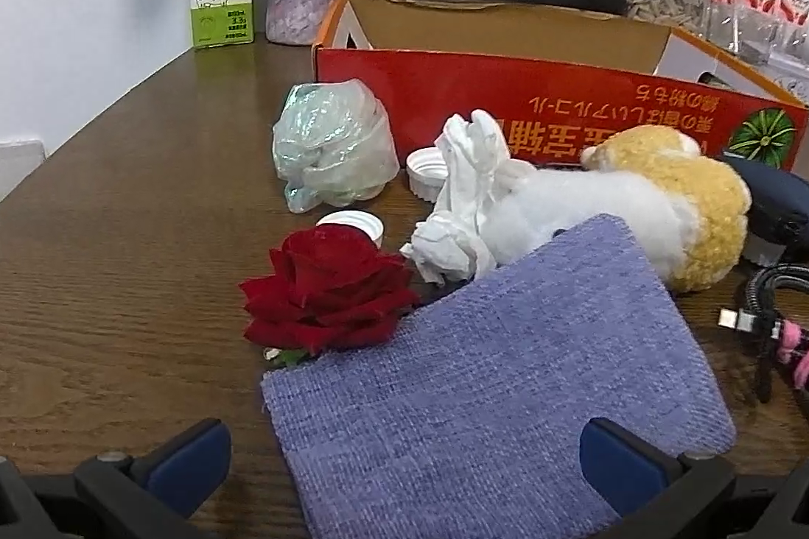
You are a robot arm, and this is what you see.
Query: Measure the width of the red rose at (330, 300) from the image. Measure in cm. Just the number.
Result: 6.0
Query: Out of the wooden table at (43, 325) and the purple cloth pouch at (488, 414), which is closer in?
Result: purple cloth pouch
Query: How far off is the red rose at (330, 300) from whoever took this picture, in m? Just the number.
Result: 0.179
